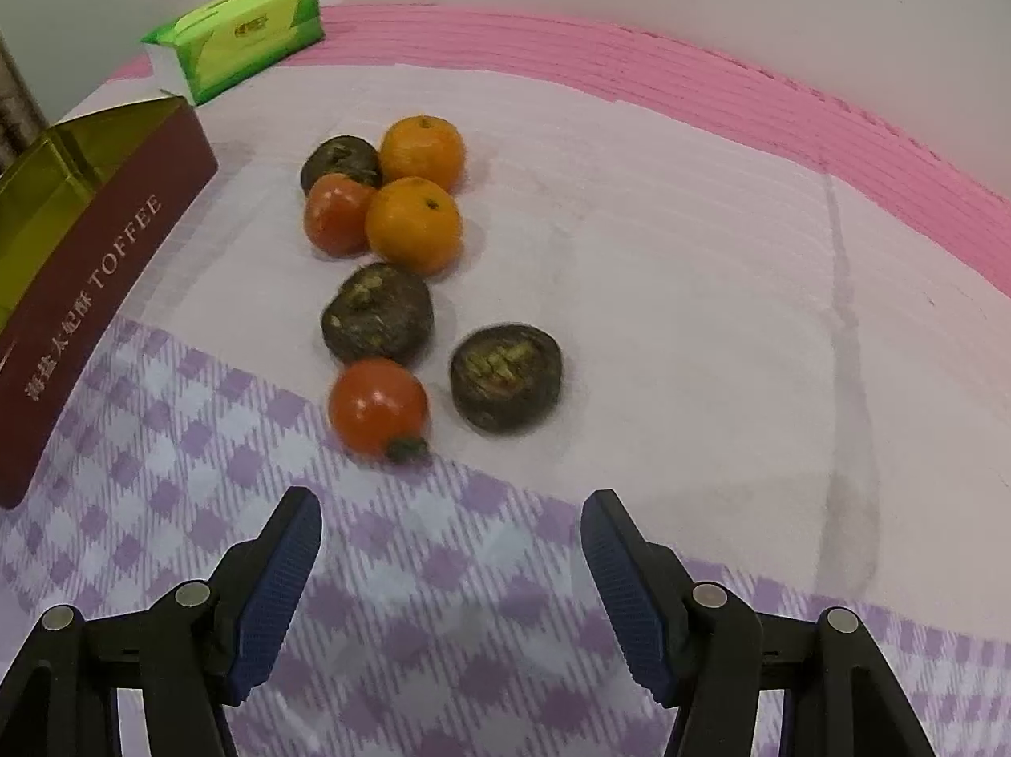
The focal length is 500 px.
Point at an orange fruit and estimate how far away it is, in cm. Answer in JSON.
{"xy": [413, 220], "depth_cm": 17.4}
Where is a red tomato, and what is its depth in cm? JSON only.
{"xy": [377, 408], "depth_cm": 14.1}
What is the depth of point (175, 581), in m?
0.136
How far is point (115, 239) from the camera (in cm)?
19.4
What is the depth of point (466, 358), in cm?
15.4
